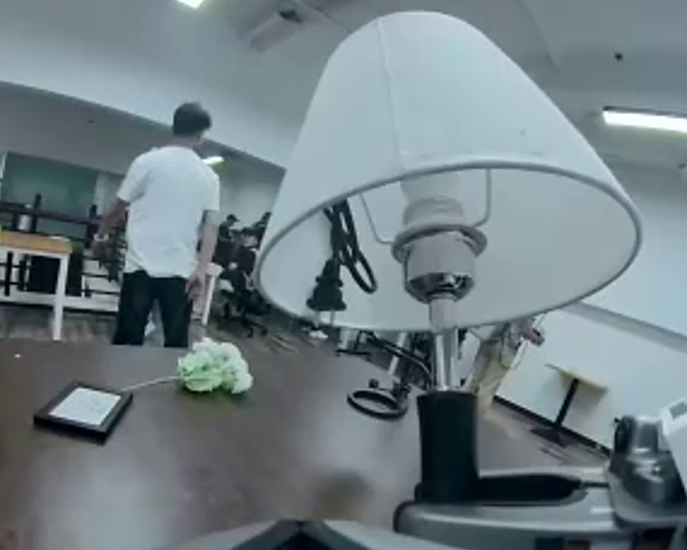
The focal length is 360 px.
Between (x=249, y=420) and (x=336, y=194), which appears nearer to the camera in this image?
(x=336, y=194)

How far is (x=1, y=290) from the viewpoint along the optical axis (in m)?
2.64

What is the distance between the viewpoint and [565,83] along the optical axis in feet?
9.58

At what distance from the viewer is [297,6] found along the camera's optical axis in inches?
117.14

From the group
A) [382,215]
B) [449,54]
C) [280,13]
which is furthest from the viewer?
[280,13]

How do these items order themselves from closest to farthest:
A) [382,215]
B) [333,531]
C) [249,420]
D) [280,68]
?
[333,531] → [382,215] → [249,420] → [280,68]

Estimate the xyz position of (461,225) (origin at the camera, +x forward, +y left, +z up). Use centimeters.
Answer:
(21.3, -6.9, 3.0)

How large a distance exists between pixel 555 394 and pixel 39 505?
13.891ft

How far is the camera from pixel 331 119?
0.562ft

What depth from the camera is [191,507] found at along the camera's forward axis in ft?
1.09

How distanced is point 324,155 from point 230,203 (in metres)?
5.10

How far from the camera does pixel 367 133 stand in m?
0.14

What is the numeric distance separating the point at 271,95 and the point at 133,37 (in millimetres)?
1594

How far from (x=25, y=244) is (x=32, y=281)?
3.432 feet

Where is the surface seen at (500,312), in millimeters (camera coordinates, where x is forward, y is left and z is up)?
(277, -123, -26)

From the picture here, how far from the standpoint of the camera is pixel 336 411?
0.75m

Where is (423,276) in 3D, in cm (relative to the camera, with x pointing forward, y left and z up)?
(20.7, -4.5, 0.0)

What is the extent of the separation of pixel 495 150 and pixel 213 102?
14.025ft

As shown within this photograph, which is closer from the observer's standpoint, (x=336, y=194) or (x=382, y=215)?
(x=336, y=194)

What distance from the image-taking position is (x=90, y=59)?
2841 millimetres

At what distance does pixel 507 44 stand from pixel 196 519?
380.3cm

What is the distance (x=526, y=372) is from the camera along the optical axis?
372.0 centimetres

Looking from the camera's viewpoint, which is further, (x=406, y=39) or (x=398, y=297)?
(x=398, y=297)
